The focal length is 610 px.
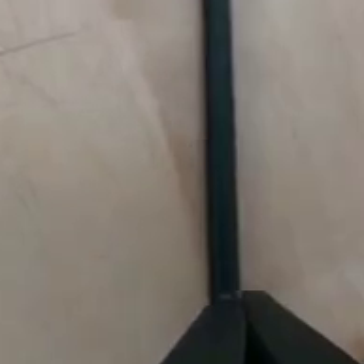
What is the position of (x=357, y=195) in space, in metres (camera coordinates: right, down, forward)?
(0.034, 0.003, 0.119)

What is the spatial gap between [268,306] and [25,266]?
0.046 m

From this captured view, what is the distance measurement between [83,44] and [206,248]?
44mm

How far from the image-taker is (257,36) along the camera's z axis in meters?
0.117

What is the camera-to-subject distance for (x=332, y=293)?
0.119m

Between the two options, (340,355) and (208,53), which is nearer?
(340,355)

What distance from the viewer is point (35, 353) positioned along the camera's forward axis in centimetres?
11.2

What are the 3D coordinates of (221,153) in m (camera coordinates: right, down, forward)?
(0.007, -0.005, 0.113)

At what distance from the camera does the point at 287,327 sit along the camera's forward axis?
86mm

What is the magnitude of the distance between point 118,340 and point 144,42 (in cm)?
5.6

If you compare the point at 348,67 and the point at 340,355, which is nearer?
the point at 340,355

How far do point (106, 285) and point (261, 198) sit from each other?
3.4cm

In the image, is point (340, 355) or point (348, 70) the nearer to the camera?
point (340, 355)

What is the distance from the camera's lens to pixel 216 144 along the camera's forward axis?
0.113m

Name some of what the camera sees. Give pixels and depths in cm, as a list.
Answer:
- thin black stick [217,106]: 11.3 cm

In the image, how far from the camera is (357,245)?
119 mm

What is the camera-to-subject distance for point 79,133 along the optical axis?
11.3 centimetres

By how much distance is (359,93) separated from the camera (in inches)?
4.69
